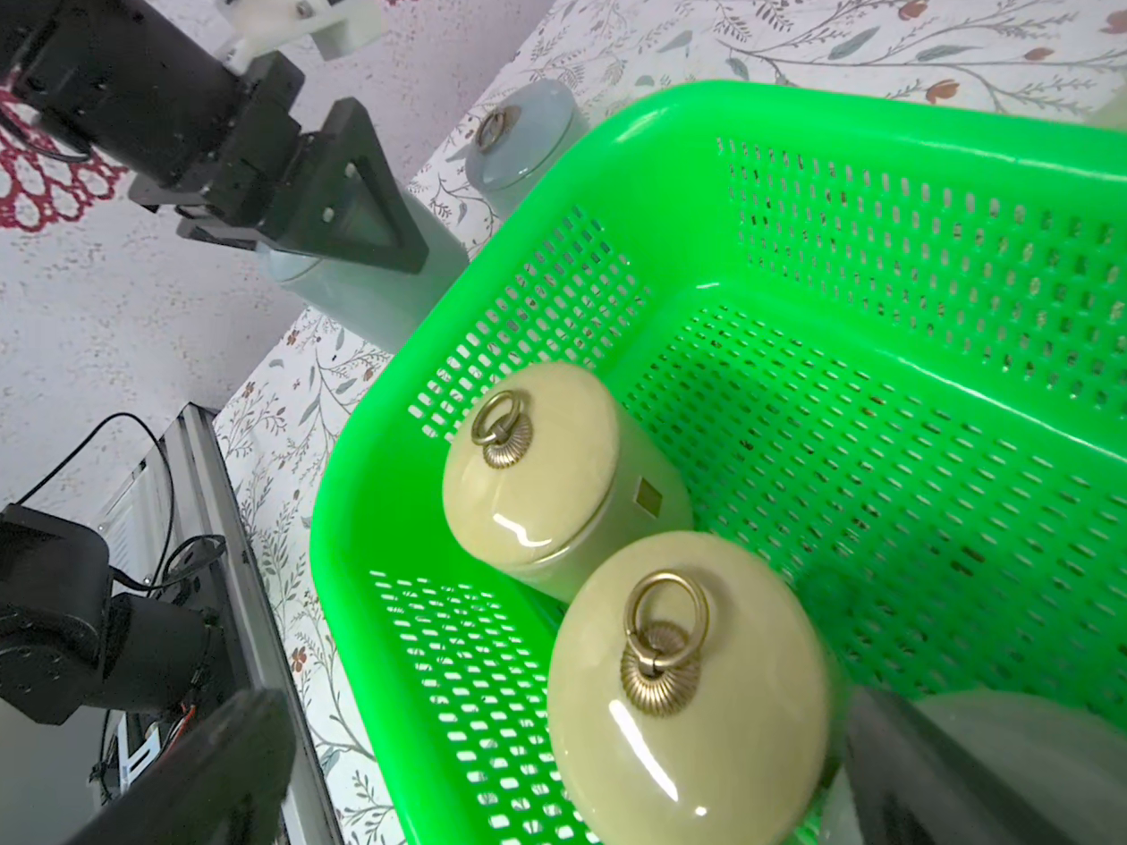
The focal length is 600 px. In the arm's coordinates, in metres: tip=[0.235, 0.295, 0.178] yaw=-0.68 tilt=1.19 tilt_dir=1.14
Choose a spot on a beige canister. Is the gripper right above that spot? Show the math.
Beige canister: at (682, 725)
Going straight down, the gripper lands at: (726, 782)
Gap right in the image ≈ -0.008 m
Gap up in the image ≈ 0.012 m
Image right, in the arm's axes = (cos(yaw), sin(yaw)) = (cos(-0.68), sin(-0.68)) = (0.778, -0.629)
Image up, in the arm's axes = (-sin(yaw), cos(yaw)) = (0.629, 0.778)
Move = gap right × image right + gap up × image up = -0.008 × (0.778, -0.629) + 0.012 × (0.629, 0.778) = (0.001, 0.014) m
Goal = tip + move = (0.235, 0.295) + (0.001, 0.014) = (0.236, 0.309) m
Distance to move = √(0.001² + 0.014²) = 0.014 m
Lined up (within 0.02 m)? 0.014 < 0.02, so yes
